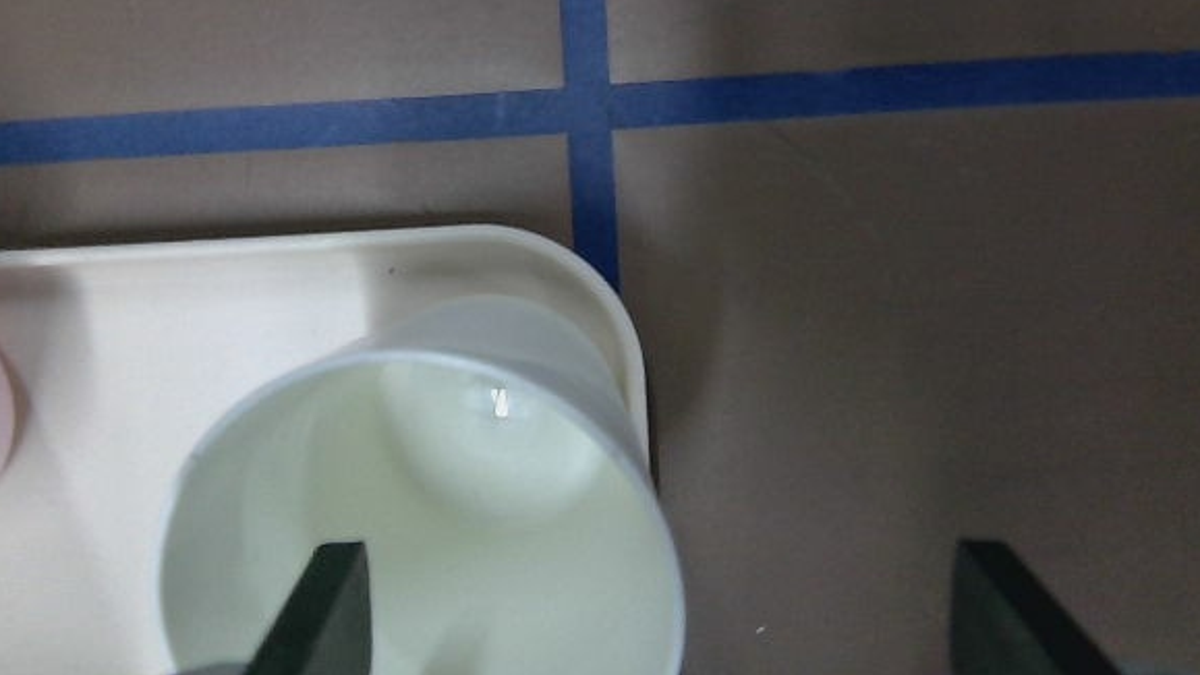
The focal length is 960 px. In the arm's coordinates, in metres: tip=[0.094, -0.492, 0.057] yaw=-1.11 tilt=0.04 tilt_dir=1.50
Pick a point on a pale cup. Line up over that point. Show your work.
Pale cup: pixel (444, 483)
Where the gripper would land: (660, 442)
Error right in the picture ≈ -0.050 m
Error up in the picture ≈ -0.009 m
Picture right, in the arm's axes = (cos(yaw), sin(yaw)) = (cos(-1.11), sin(-1.11)) = (0.445, -0.896)
Picture up, in the arm's axes = (-sin(yaw), cos(yaw)) = (0.896, 0.445)
Move = error right · picture right + error up · picture up = -0.050 · (0.445, -0.896) + (-0.009) · (0.896, 0.445) = (-0.030, 0.041) m
Target = tip + move = (0.094, -0.492) + (-0.030, 0.041) = (0.064, -0.451) m
Length of the move = √((-0.030)² + 0.041²) = 0.051 m
Lined up to begin with (within 0.02 m)? 0.051 ≥ 0.02, so no
